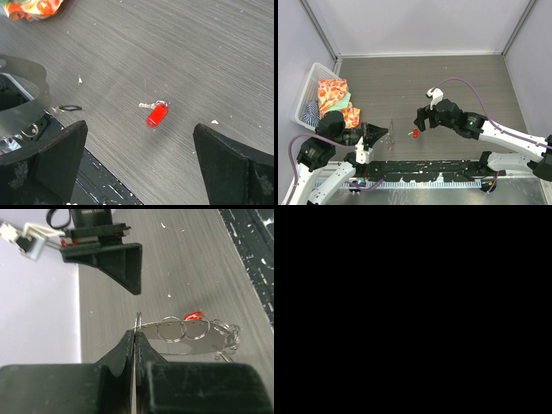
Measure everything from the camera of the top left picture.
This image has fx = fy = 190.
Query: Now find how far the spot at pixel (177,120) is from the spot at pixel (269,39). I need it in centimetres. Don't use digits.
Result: Twenty centimetres.
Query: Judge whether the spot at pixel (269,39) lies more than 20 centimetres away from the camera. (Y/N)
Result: Y.
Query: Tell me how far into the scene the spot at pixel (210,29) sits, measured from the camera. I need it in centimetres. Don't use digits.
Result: Thirty-three centimetres.
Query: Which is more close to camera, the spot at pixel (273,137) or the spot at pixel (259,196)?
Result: The spot at pixel (259,196).
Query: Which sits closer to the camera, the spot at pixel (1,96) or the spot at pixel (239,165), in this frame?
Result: The spot at pixel (239,165).
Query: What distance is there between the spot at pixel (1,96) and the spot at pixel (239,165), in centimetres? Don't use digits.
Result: Forty-four centimetres.
